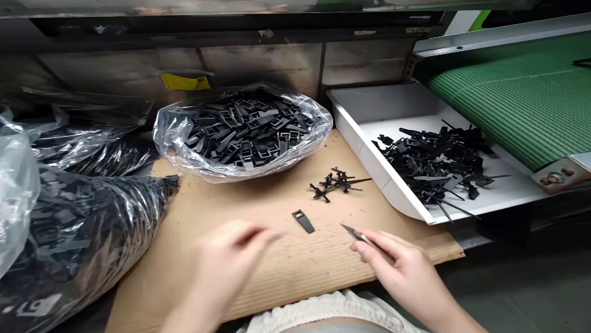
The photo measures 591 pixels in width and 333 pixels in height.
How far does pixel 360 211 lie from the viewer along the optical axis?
44.5 cm

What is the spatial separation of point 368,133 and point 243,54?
402mm

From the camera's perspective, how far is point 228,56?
43.9 centimetres

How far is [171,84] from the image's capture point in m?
0.449

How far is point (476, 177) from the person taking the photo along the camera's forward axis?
455 mm

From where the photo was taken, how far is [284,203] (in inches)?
18.13

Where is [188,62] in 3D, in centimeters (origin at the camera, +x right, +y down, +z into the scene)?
(-21.6, -28.0, 42.4)

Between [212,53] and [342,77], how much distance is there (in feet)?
1.042

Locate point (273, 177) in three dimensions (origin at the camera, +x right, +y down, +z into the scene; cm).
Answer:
(-4.9, 3.1, 51.8)

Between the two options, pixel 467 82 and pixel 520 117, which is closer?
pixel 520 117

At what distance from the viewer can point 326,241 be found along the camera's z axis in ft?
1.344

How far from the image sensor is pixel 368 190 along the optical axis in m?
0.474

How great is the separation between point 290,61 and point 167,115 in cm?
30.1

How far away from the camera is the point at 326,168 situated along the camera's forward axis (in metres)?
0.528

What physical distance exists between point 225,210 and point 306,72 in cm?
47.7

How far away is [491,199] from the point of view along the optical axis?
15.85 inches

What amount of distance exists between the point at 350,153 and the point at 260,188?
0.245 meters

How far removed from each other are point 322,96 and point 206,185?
16.36 inches

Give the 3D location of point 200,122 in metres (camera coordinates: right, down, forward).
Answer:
(-0.178, -0.111, 0.414)
